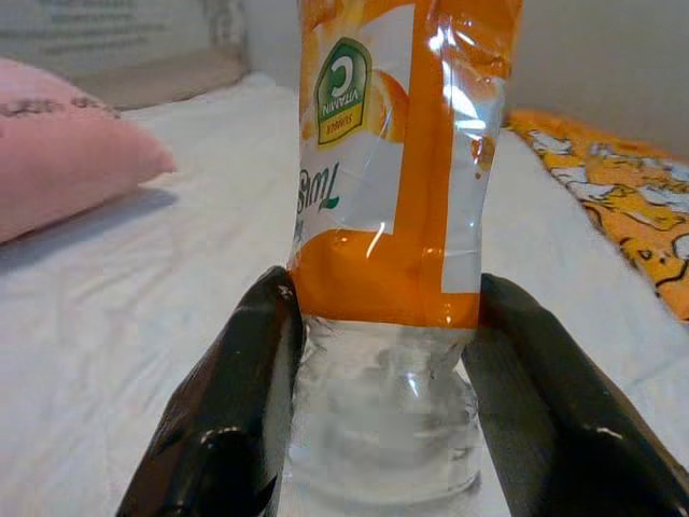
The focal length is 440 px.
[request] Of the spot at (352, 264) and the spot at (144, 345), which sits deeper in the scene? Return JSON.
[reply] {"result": "spot at (144, 345)"}
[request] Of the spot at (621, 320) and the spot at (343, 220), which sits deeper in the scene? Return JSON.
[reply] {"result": "spot at (621, 320)"}
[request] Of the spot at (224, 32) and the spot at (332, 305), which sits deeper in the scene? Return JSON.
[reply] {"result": "spot at (224, 32)"}
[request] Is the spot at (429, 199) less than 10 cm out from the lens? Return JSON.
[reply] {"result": true}
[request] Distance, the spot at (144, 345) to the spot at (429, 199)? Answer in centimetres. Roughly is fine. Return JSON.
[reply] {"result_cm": 27}
